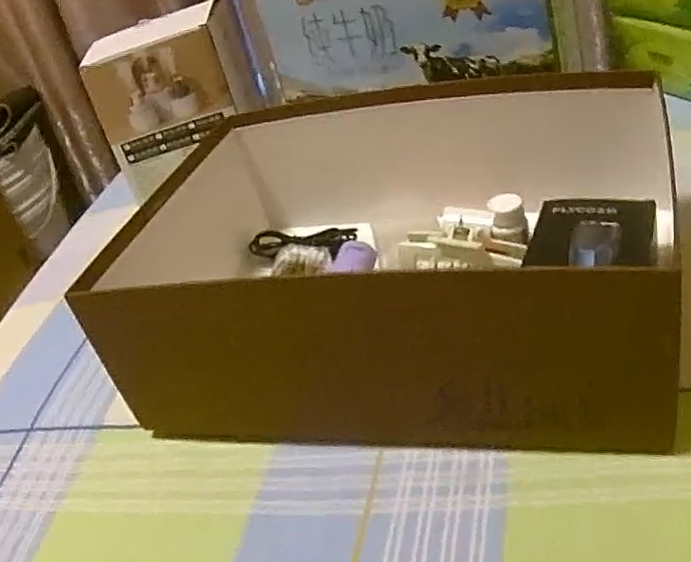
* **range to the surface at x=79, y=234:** 31.5 inches.
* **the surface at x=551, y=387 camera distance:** 14.0 inches.
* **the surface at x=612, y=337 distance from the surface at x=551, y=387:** 1.8 inches.
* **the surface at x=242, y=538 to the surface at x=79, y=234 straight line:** 20.2 inches.
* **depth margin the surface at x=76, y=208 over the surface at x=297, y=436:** 52.5 inches.
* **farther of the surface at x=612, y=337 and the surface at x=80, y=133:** The surface at x=80, y=133.
